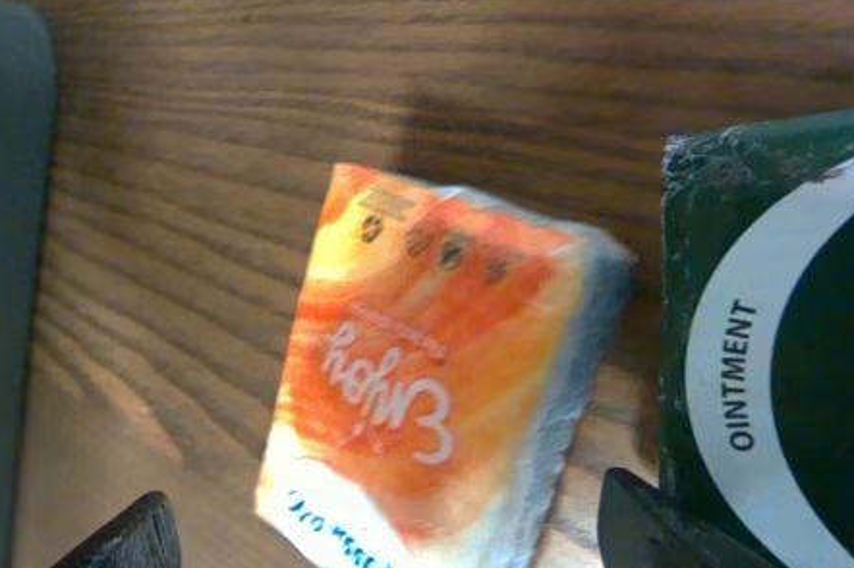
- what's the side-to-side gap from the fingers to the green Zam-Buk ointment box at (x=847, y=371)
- Roughly 5.2cm to the right for the green Zam-Buk ointment box at (x=847, y=371).
